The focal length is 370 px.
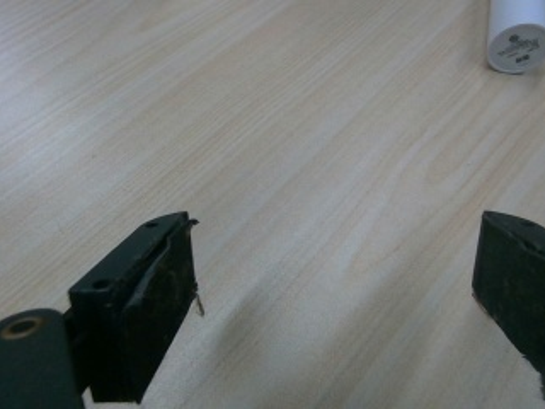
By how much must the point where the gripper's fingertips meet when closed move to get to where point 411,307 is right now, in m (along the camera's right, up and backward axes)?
(0.026, -0.027, -0.007)

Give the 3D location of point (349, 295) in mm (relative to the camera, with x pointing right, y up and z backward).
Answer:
(26, -31, -123)

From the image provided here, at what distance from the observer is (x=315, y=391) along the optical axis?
0.11m

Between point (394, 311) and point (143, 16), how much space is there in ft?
0.70

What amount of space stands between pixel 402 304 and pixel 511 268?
0.169 ft

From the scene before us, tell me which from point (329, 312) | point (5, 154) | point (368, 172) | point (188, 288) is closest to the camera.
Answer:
point (188, 288)

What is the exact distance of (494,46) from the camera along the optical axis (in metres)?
0.16

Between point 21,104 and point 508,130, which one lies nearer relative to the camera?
point 508,130

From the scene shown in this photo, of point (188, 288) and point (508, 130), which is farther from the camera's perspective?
point (508, 130)

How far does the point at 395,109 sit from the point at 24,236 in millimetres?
163

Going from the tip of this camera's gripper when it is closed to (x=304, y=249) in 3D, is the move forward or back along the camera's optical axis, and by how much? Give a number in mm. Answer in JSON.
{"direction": "forward", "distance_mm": 22}

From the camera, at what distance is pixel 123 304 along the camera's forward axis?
67mm

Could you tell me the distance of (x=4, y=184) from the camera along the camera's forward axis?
167 mm

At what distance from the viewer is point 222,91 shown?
182 millimetres

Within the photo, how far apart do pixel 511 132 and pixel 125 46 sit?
200 mm

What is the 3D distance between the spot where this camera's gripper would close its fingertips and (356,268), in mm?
24

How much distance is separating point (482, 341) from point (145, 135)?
0.16m

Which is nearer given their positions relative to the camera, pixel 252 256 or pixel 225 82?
pixel 252 256

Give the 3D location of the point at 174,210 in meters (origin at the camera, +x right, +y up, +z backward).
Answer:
(-0.038, -0.002, -0.150)

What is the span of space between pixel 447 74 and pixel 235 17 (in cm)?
12.1

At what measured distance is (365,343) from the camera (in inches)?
4.53

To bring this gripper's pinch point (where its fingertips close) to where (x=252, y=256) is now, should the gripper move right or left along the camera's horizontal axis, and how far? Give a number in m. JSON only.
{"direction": "left", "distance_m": 0.027}

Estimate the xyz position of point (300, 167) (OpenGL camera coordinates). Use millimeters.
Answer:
(12, 15, -153)

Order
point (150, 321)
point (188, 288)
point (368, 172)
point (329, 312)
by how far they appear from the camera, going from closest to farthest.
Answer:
point (150, 321) → point (188, 288) → point (329, 312) → point (368, 172)

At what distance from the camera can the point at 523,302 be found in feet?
0.23

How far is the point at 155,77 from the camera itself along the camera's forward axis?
19.3cm

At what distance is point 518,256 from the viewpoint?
0.07 meters
